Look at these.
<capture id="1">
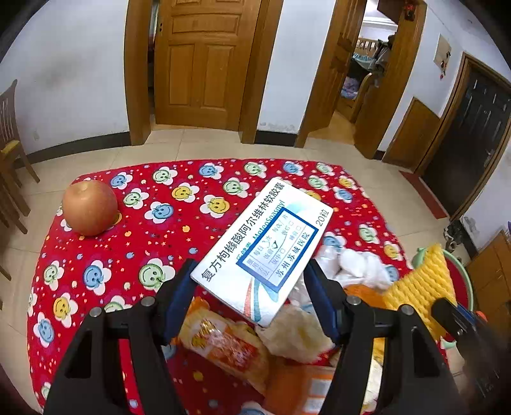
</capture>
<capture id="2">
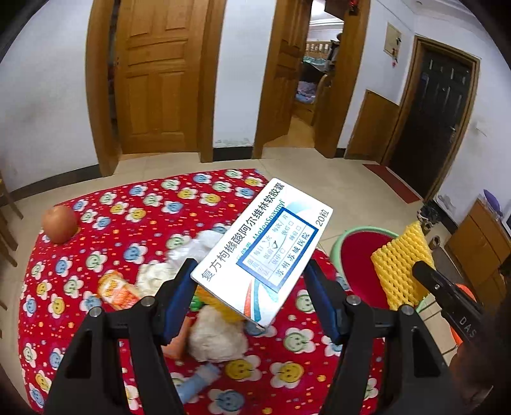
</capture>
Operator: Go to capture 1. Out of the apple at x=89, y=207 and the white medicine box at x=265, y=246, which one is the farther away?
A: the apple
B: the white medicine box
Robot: A
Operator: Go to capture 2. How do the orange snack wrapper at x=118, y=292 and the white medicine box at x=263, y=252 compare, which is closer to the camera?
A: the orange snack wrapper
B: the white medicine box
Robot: B
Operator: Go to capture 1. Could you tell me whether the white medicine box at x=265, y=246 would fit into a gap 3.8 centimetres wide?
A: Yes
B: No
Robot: B
